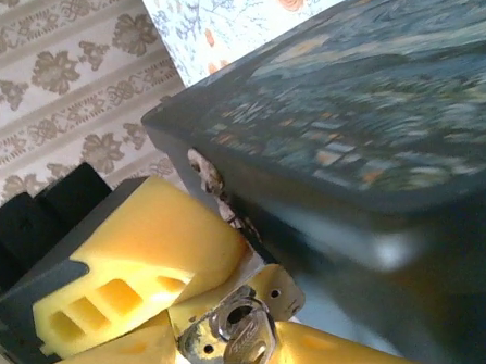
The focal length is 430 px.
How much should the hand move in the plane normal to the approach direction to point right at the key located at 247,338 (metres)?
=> Right by 0.005 m / up by 0.004 m
